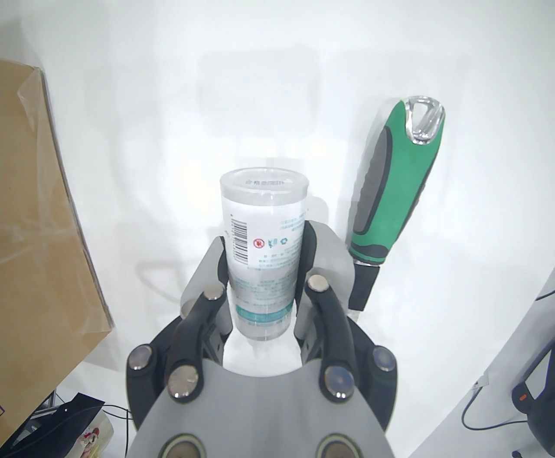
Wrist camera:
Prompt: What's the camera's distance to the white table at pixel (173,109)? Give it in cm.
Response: Depth: 12.3 cm.

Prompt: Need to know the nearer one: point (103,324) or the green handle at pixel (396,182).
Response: Pretty sure it's the green handle at pixel (396,182).

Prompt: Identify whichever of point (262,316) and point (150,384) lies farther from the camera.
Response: Point (262,316), by depth.

